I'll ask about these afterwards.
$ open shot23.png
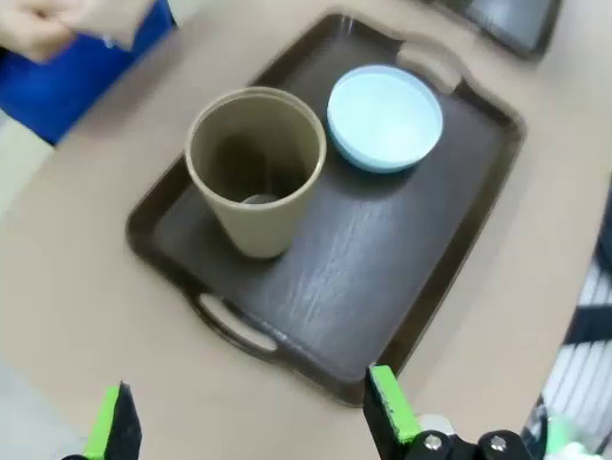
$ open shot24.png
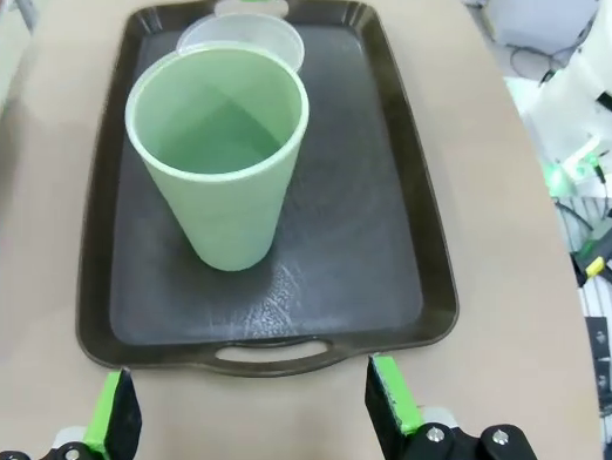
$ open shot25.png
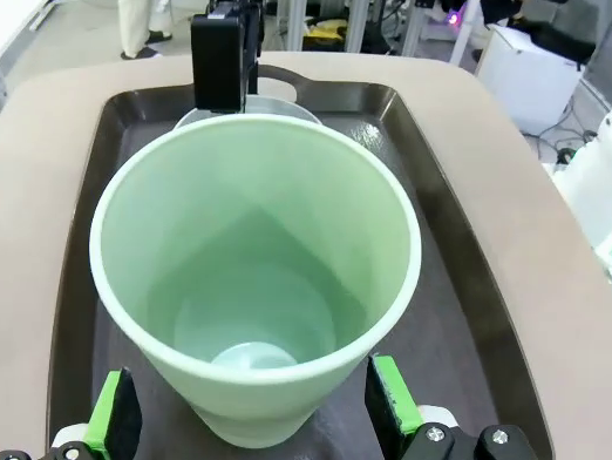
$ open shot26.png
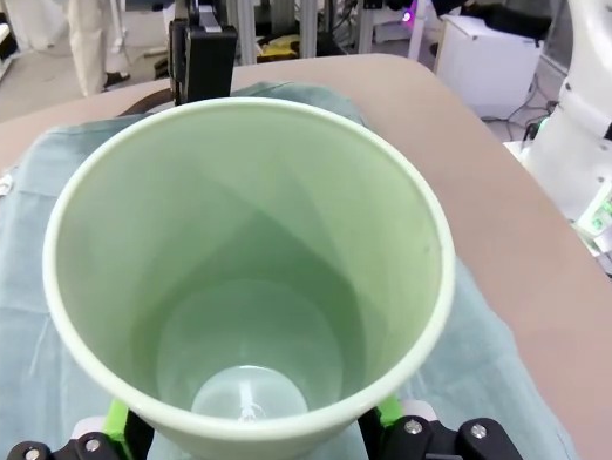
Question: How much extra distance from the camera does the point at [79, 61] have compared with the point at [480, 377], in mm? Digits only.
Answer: 1598

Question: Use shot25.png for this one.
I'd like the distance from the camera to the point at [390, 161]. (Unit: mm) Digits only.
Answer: 384

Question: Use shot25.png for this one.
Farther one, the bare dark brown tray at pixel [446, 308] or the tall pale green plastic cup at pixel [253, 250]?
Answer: bare dark brown tray

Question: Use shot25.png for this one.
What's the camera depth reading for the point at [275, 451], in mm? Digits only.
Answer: 218

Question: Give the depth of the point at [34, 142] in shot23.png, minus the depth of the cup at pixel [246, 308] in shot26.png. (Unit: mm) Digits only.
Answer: 1186

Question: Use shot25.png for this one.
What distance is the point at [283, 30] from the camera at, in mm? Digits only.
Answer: 1954

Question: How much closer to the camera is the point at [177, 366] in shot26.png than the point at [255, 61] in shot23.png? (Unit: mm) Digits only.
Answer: 323

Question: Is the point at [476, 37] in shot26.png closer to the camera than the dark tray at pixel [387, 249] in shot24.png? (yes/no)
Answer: no

